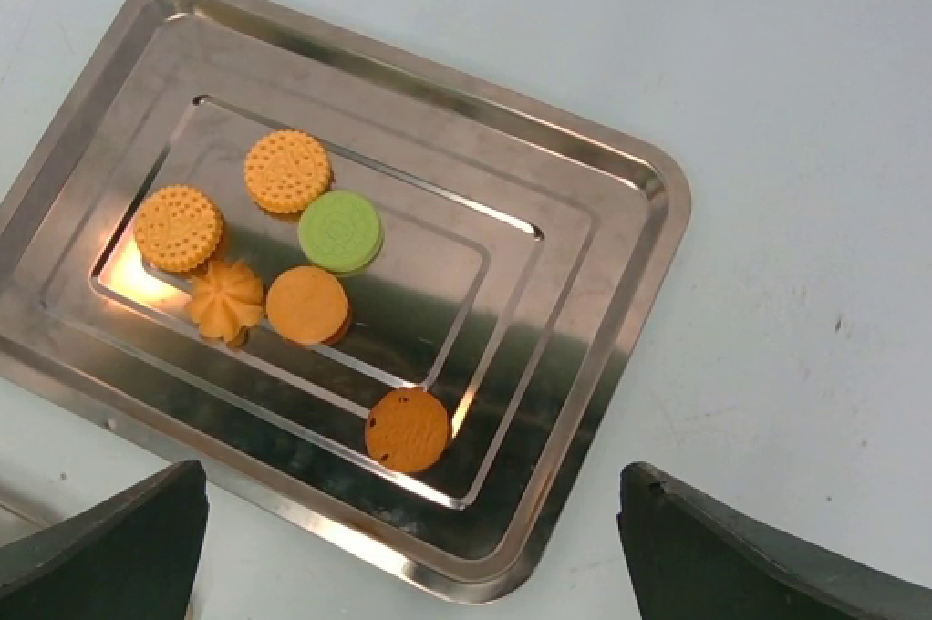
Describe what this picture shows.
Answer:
A shiny metal tray holding several cookies, one of them green, sits on a pale surface, with two dark gripper fingers at the bottom of the view.
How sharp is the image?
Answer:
Slightly soft and a bit grainy
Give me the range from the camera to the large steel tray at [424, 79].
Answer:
15.8 in.
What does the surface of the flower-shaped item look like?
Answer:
It has raised ridges that spread out from its centre like petals.
